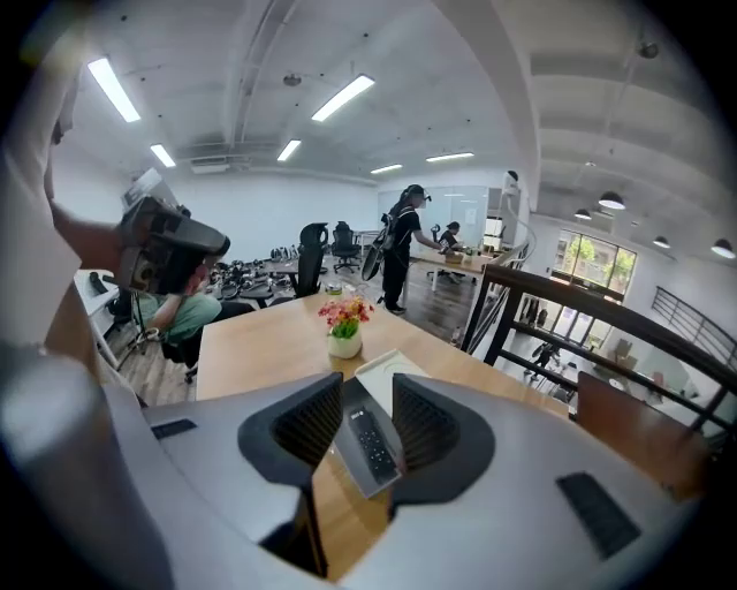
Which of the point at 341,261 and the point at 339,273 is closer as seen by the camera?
the point at 339,273

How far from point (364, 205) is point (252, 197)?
376.9cm

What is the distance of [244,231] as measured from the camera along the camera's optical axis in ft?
13.327

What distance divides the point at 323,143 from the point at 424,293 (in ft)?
16.456

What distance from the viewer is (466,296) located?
284.9 cm

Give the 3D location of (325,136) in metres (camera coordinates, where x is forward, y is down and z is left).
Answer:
(3.680, -4.170, 1.179)

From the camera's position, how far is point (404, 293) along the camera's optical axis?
2.328m

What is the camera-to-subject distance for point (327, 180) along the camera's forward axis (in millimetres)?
5086

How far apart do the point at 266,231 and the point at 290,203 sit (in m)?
1.113

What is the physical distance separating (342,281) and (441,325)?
7.118 ft

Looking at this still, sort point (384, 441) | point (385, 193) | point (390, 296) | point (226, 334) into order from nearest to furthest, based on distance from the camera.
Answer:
1. point (384, 441)
2. point (226, 334)
3. point (390, 296)
4. point (385, 193)

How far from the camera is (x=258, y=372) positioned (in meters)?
0.452

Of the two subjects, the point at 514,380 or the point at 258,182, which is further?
the point at 258,182

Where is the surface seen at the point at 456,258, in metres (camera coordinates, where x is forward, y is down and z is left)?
(1.877, -0.380, -1.018)

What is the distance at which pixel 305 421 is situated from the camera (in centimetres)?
7.1

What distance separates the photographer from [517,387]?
0.393 m

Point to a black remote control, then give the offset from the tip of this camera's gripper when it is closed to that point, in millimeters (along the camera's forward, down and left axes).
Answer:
[372, 446], offset (174, 260, -14)

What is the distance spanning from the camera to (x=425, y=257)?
1992 millimetres
